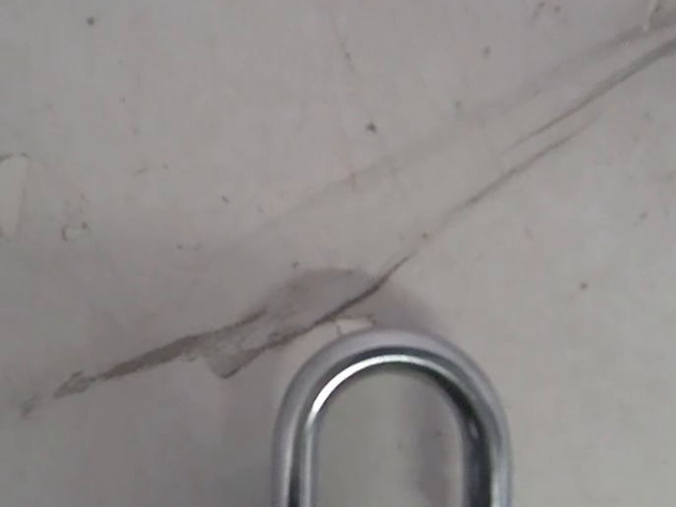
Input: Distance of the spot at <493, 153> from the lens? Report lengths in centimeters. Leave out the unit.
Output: 10.6
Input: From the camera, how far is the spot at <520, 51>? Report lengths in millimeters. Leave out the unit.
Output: 107
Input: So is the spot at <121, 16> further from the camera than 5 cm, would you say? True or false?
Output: true
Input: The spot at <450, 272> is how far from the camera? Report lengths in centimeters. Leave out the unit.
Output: 10.4
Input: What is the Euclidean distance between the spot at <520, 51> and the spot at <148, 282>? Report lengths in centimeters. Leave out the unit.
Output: 6.3
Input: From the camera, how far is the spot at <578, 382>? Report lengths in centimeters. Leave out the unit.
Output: 10.7
